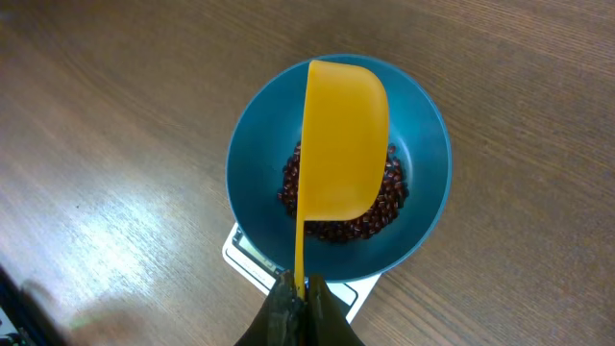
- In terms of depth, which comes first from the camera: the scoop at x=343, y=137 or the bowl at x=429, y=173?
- The scoop.
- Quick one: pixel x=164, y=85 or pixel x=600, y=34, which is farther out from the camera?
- It would be pixel x=164, y=85.
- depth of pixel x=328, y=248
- Its depth is about 26.8 centimetres.
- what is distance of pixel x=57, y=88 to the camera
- Somewhere near 50.4 centimetres.
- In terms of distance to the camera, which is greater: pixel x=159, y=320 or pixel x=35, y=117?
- That's pixel x=35, y=117.
